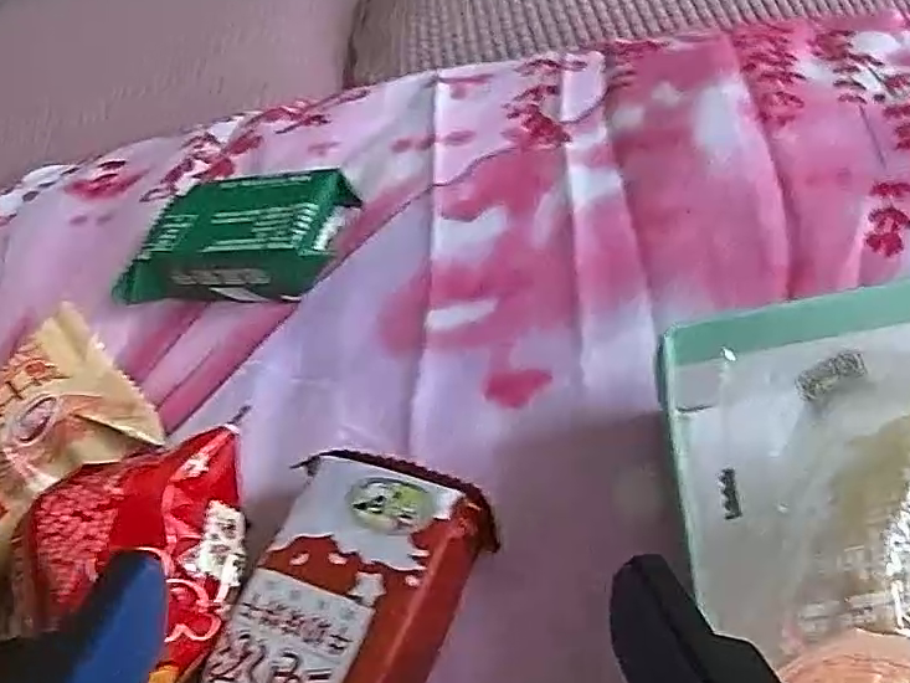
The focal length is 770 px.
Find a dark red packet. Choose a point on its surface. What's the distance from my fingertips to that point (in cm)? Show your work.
Where the fingertips would meet: at (387, 567), depth ≈ 12.9 cm
Dark red packet: at (334, 631), depth ≈ 14.6 cm
Forward = object depth - fingertip depth = 14.6 - 12.9 = 1.7 cm
Right of the fingertips ≈ -1.0 cm
Down from the fingertips ≈ 1.8 cm
Total distance = sqrt(forward^2 + right^2 + down^2) = sqrt(1.7^2 + (-1.0)^2 + 1.8^2) = 2.7 cm
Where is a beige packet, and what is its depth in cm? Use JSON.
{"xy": [39, 422], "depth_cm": 19.9}
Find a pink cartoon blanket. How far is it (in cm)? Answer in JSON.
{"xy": [553, 286], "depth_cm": 21.3}
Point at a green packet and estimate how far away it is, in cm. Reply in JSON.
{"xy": [236, 236], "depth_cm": 24.0}
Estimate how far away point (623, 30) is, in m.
0.311
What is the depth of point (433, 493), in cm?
16.0
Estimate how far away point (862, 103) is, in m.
0.224
